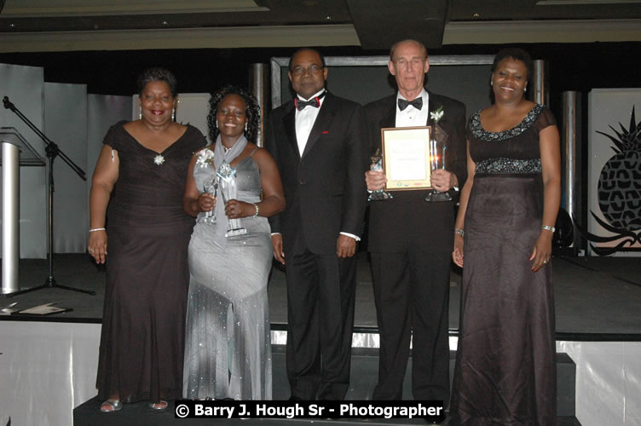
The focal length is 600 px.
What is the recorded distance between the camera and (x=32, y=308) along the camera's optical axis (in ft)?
16.1

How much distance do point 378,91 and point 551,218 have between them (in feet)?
15.5

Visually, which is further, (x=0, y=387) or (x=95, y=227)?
(x=0, y=387)

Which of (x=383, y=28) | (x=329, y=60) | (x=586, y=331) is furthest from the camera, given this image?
(x=383, y=28)

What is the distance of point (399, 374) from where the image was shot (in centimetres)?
324

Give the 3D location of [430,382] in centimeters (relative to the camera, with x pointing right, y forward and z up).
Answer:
(59, 323, -92)

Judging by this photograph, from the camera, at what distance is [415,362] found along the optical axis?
3.23 metres

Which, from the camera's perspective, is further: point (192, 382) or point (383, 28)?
point (383, 28)

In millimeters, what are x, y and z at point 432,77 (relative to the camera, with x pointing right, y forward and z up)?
(1306, 6945, 1584)

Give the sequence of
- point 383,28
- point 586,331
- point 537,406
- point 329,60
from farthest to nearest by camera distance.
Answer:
1. point 383,28
2. point 329,60
3. point 586,331
4. point 537,406

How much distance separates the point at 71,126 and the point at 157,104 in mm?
7901

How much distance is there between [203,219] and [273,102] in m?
2.56

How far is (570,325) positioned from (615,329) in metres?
0.29

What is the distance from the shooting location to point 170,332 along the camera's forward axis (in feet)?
11.3

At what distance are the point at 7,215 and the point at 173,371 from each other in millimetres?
3563

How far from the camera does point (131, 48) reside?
11141mm

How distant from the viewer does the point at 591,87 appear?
10.4 m

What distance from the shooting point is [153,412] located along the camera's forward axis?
335 cm

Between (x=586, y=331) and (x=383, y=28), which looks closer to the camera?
(x=586, y=331)

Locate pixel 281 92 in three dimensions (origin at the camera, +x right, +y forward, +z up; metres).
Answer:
(-0.40, 6.21, 1.26)

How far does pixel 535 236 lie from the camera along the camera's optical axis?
312 centimetres

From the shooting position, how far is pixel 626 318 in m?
4.65

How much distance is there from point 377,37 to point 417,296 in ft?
24.7
